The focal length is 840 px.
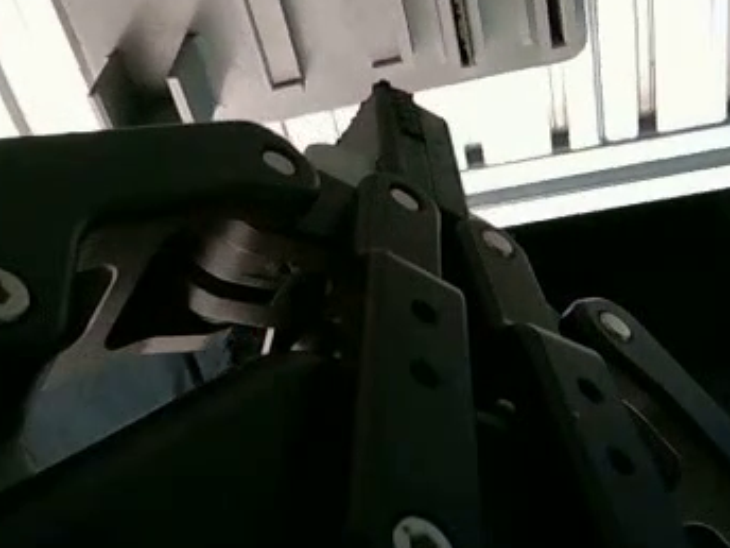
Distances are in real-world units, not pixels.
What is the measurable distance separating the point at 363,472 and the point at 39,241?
39 millimetres

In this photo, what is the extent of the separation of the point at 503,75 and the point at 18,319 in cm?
31.6

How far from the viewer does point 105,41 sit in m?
0.344

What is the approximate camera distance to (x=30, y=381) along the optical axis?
0.247 feet

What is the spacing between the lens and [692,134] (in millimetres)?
383

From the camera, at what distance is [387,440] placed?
0.254 feet

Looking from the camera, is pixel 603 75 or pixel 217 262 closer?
pixel 217 262

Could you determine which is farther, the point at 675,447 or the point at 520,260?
the point at 520,260

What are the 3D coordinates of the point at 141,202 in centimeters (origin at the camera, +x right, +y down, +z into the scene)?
(-2.6, -0.8, 9.7)

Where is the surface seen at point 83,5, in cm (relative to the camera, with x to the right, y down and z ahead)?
(-11.6, -11.0, 33.3)

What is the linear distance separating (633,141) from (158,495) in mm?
354

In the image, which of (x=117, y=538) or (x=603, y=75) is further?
(x=603, y=75)

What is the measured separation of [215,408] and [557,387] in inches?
1.53

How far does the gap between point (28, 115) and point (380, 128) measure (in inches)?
10.70

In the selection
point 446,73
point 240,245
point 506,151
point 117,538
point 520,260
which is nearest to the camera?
point 117,538

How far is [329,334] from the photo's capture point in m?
0.103

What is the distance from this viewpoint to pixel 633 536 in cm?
7.9

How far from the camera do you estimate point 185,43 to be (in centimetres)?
33.7

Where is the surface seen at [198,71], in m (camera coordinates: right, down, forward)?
(-0.069, -0.084, 0.339)

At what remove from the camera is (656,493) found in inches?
3.42

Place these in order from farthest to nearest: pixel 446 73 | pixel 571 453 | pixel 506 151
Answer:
pixel 506 151
pixel 446 73
pixel 571 453

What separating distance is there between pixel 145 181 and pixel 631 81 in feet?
1.025

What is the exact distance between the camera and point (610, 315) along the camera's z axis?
12.5 cm
